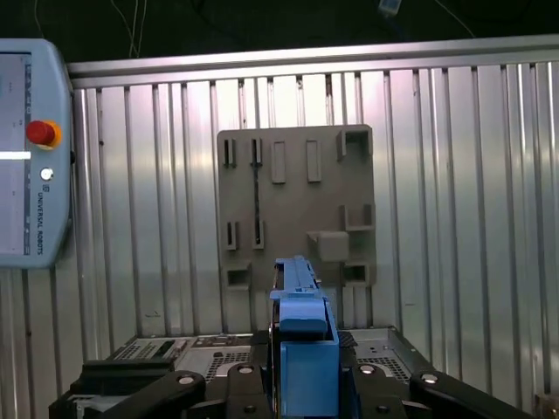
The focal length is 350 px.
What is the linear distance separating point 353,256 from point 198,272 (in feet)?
0.69

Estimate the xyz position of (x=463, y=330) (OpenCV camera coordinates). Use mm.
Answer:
(254, 159, 469)

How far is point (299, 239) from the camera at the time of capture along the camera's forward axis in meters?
0.47

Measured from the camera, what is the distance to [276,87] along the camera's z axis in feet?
1.56

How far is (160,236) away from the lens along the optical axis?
478mm

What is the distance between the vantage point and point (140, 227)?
478 mm

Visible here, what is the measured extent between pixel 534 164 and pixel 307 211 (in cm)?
32.0

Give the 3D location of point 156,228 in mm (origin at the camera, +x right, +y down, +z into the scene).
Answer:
(-167, 19, 477)

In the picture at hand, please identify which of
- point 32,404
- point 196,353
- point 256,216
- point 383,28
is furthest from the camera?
point 383,28

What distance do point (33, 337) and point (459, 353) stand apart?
1.952ft

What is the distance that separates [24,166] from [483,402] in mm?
532

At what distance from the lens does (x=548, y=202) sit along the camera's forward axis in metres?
0.47

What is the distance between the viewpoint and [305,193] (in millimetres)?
465

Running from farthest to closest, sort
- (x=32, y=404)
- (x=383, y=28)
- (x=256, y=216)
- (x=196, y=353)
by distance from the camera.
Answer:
(x=383, y=28) > (x=32, y=404) > (x=256, y=216) > (x=196, y=353)

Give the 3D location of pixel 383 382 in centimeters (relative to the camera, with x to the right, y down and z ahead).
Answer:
(3.3, 5.3, 10.8)

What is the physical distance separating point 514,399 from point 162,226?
537 millimetres

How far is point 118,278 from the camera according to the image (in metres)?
0.48

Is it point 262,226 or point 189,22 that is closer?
point 262,226

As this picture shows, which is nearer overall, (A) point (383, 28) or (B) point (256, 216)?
(B) point (256, 216)

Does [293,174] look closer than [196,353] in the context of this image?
No

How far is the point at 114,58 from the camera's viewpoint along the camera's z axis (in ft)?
4.37

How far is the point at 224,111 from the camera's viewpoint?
47.6 centimetres

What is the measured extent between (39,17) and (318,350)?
175.0 cm
